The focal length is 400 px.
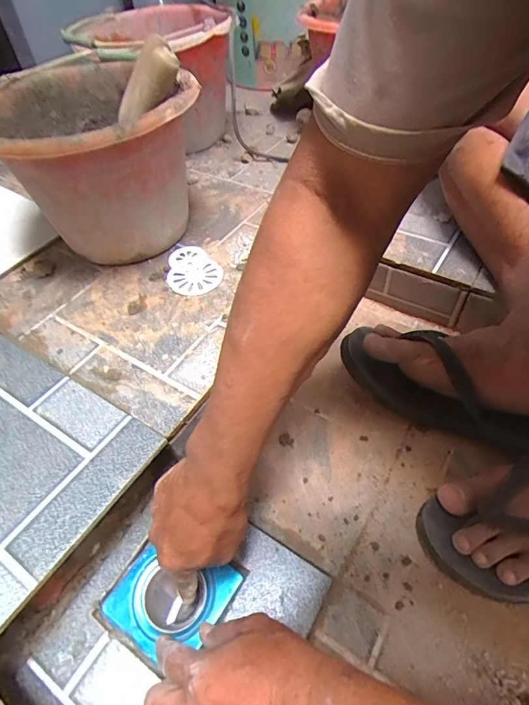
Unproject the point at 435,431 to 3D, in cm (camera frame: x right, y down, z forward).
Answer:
(20.5, 9.5, 48.1)

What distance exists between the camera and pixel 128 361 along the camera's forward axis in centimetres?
47.2

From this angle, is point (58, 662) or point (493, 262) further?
point (493, 262)

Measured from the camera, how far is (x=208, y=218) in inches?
25.86

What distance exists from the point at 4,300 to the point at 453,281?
24.26 inches

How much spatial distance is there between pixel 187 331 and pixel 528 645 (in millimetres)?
453

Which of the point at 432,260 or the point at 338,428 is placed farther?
the point at 432,260

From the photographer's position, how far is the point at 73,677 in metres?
0.35

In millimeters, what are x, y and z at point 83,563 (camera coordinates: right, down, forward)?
(-183, 214, 407)

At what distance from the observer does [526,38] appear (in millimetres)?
213

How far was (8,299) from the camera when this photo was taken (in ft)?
1.84

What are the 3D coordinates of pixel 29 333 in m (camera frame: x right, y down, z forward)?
(-0.301, -0.025, 0.516)

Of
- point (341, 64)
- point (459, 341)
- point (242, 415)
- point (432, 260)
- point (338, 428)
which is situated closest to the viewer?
point (341, 64)

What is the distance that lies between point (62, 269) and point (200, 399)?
323 mm

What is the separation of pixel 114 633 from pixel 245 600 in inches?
4.90

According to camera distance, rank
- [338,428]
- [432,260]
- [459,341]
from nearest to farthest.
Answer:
[459,341]
[338,428]
[432,260]

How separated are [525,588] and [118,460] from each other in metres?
0.39

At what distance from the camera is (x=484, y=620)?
361 millimetres

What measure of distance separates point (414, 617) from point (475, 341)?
283 mm

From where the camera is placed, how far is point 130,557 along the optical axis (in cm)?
41.4

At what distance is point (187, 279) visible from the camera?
558mm

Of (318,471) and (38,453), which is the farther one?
(318,471)

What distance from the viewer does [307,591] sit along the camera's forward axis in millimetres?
389
